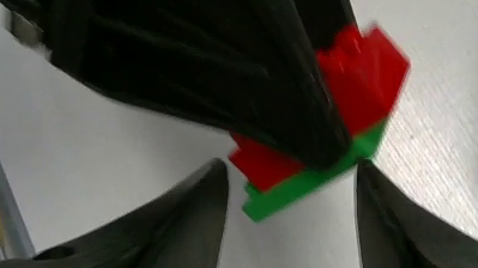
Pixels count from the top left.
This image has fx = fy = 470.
Where is the red lego at (364, 68) relative to the green lego at (260, 206) in the image, left or right?
A: right
B: left
A
The direction from the green lego at (260, 206) to the red lego at (364, 68) in the image: down or up?
A: down
B: up
B
